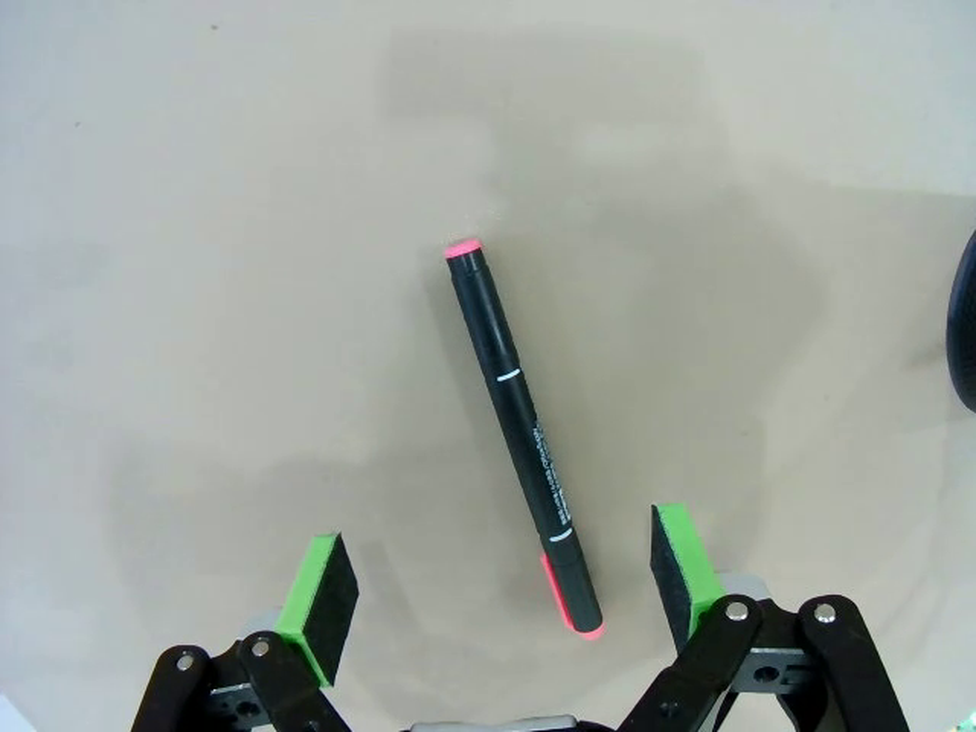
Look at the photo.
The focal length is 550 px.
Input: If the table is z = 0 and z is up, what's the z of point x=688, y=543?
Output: around 0.042 meters
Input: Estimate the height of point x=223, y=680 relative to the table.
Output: around 0.080 meters
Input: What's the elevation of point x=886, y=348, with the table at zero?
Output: around 0.000 meters
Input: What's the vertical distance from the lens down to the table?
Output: around 0.140 meters
